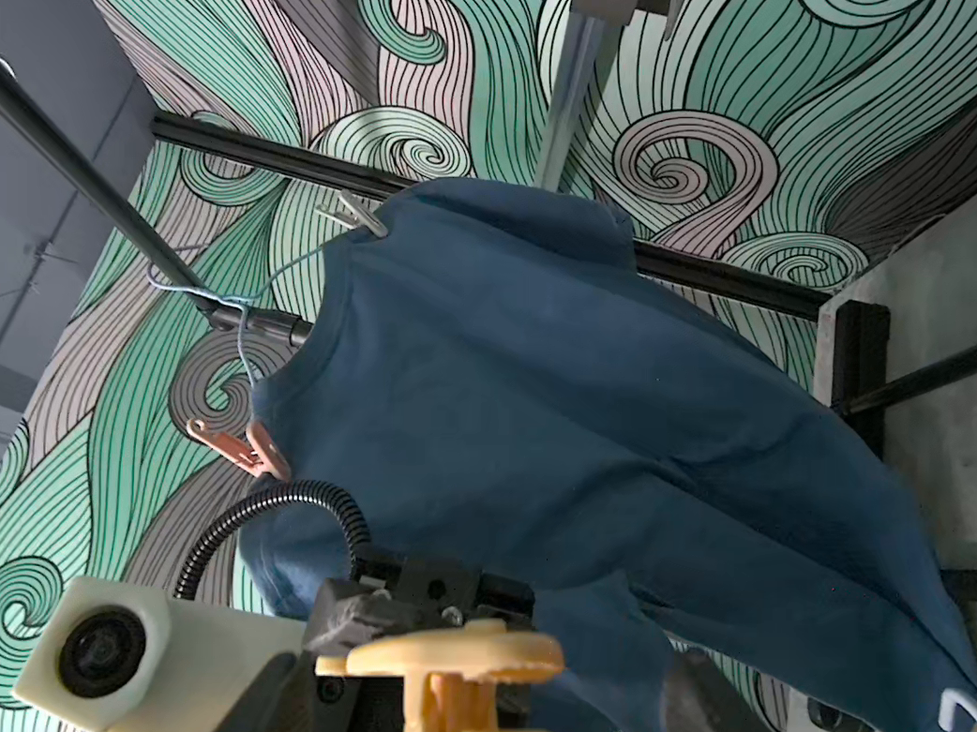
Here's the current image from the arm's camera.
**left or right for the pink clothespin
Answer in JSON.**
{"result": "left"}

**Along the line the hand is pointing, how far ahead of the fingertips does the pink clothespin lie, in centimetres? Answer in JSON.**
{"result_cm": 28.6}

